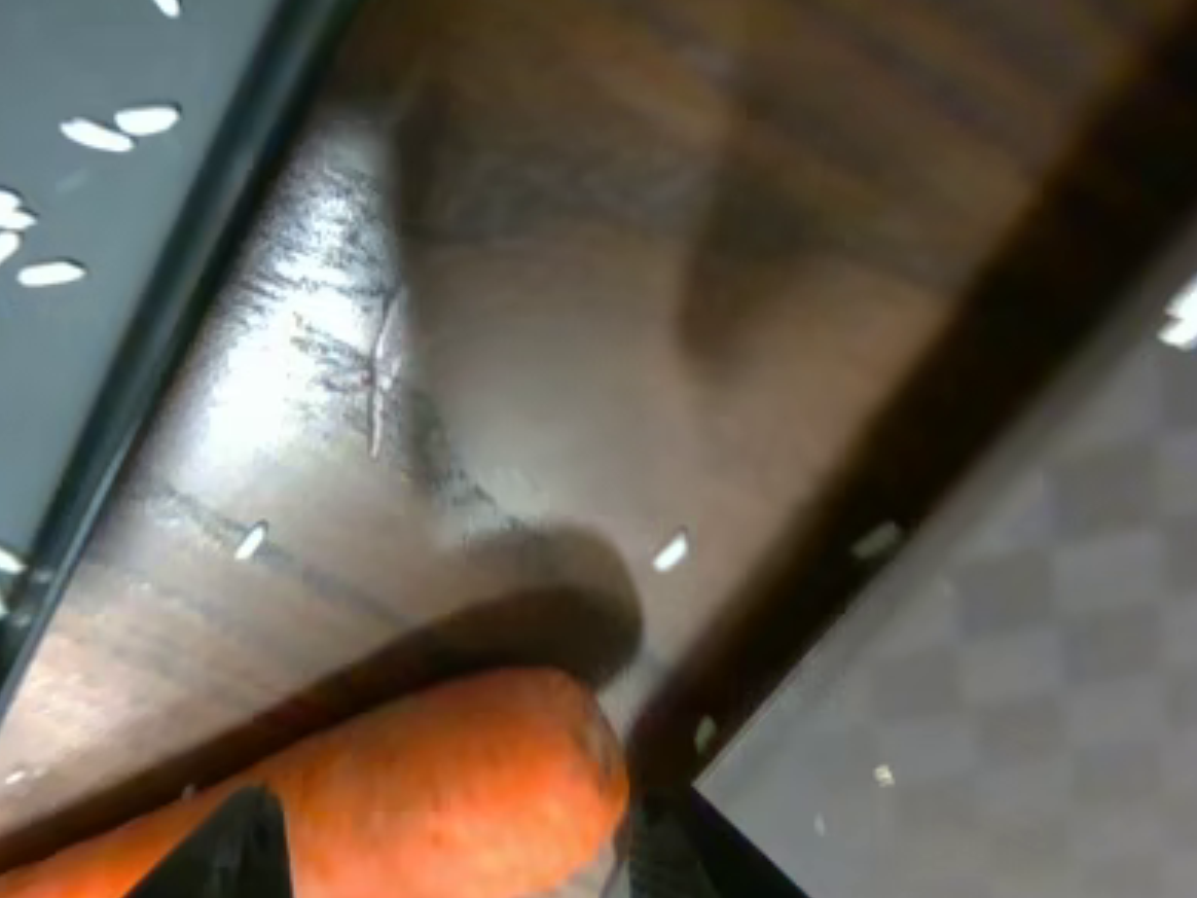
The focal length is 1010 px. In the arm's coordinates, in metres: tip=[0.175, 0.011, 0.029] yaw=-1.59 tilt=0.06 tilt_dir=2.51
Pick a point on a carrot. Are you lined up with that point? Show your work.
Carrot: pixel (455, 800)
Where the gripper would land: (463, 581)
Error right in the image: about -0.001 m
Error up in the image: about -0.016 m
Image right, in the arm's axes = (cos(yaw), sin(yaw)) = (cos(-1.59), sin(-1.59)) = (-0.019, -1.000)
Image up, in the arm's axes = (-sin(yaw), cos(yaw)) = (1.000, -0.019)
Move = error right * image right + error up * image up = -0.001 * (-0.019, -1.000) + (-0.016) * (1.000, -0.019) = (-0.016, 0.001) m
Goal = tip + move = (0.175, 0.011) + (-0.016, 0.001) = (0.159, 0.012) m
Length of the move = sqrt((-0.016)^2 + 0.001^2) = 0.016 m
Lined up (within 0.02 m)? 0.016 < 0.02, so yes
